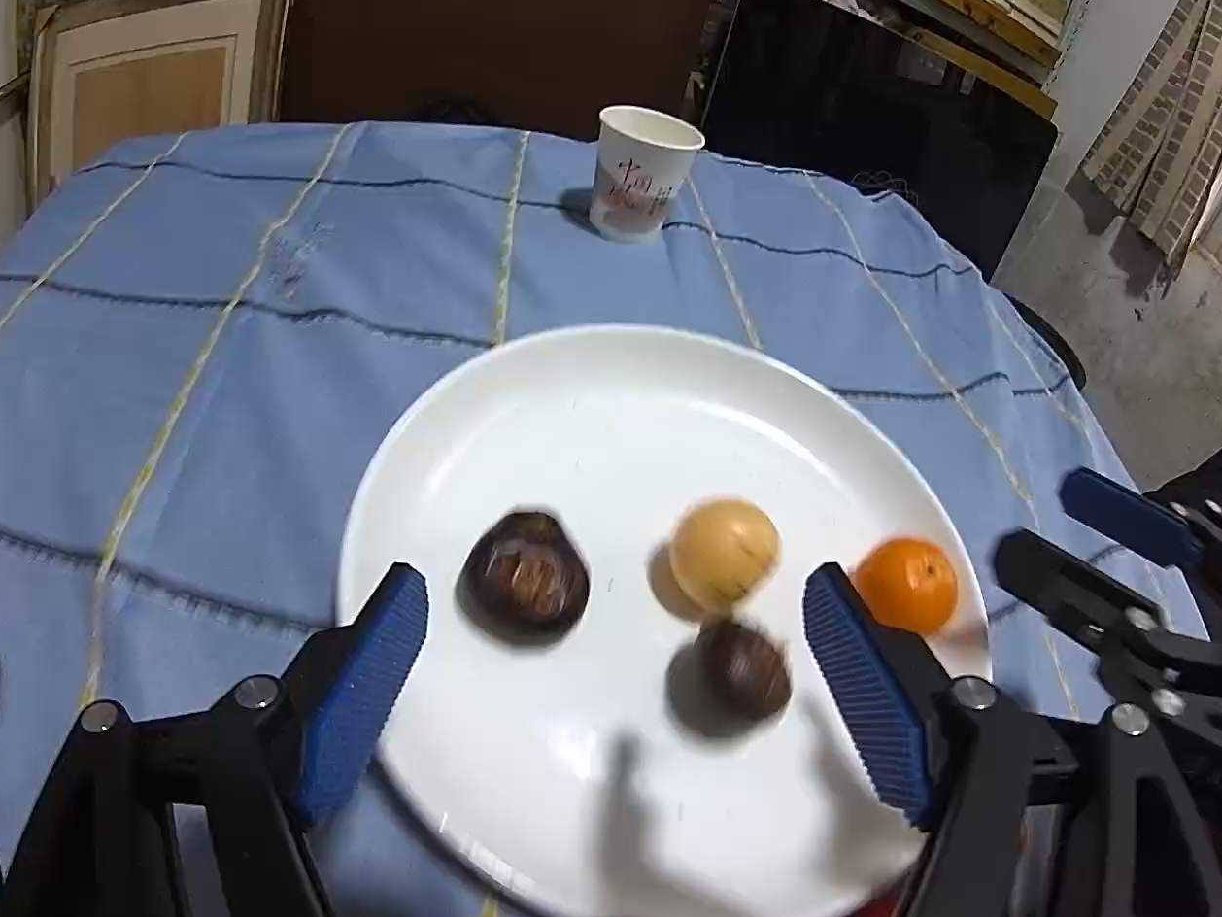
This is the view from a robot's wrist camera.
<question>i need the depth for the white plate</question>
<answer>Around 26.5 cm.</answer>
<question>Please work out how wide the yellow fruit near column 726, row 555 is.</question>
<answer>Around 4.2 cm.</answer>
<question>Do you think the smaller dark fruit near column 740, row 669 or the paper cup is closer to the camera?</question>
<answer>The smaller dark fruit.</answer>
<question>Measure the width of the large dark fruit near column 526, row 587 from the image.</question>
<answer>Around 4.1 cm.</answer>
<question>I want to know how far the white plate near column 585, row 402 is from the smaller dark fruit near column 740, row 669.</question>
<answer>Around 13.4 cm.</answer>
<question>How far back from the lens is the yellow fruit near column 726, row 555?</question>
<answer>Around 20.6 cm.</answer>
